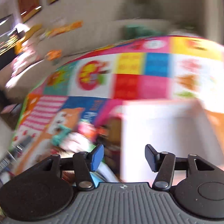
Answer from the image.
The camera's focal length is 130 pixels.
In camera coordinates, the white box located at (165, 124) has a depth of thirty-one centimetres.
From the lens, the surface at (128, 67) is about forty-four centimetres away.
The colourful mat located at (139, 72) and the surface at (83, 178) are forty-one centimetres apart.
